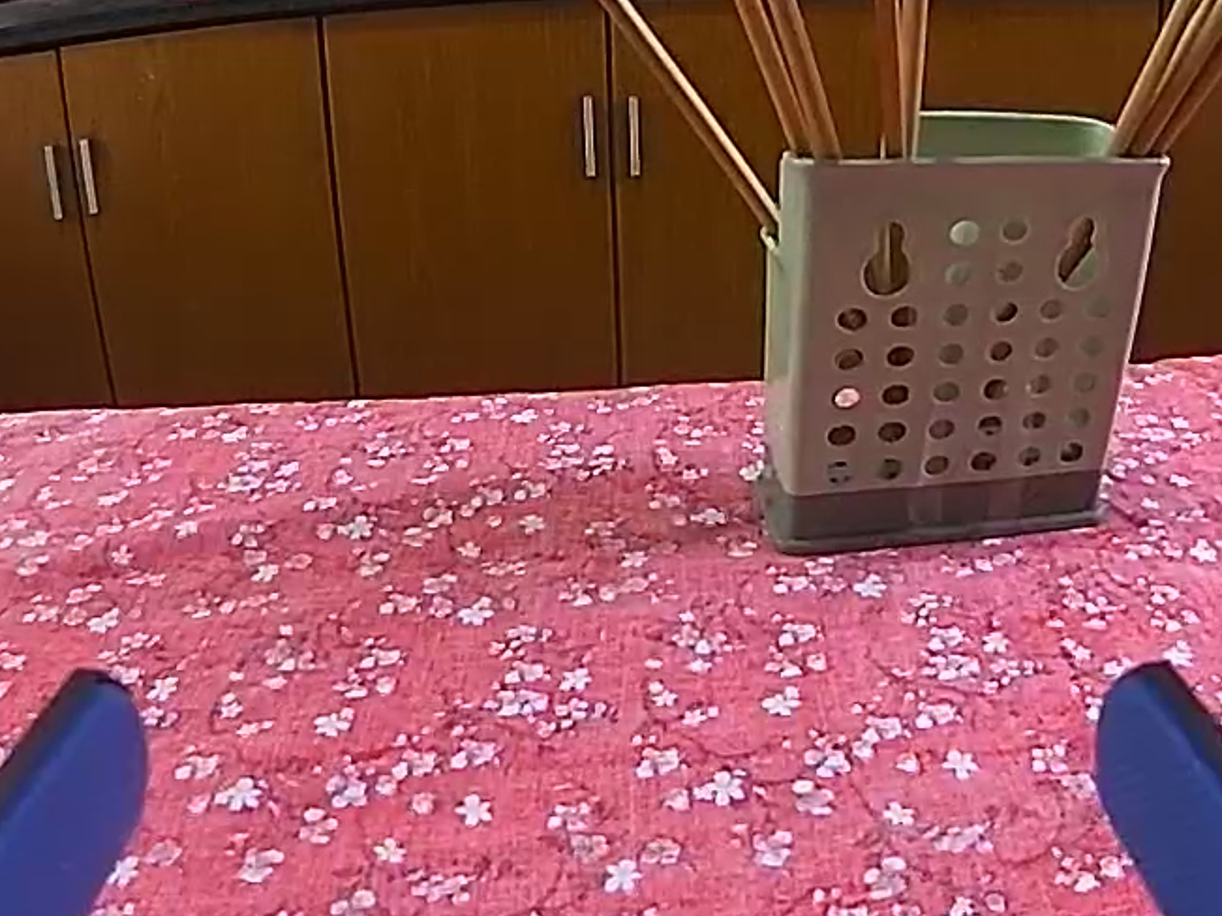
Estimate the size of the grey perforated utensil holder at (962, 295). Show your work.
Physical size ≈ 15.9 cm
Edge pixels: (953, 538), (970, 112)
Size in the image = √((970 - 953)² + (538 - 112)²) = 426 px
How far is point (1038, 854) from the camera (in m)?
0.265
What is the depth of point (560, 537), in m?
0.423
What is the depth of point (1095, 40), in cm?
152.7
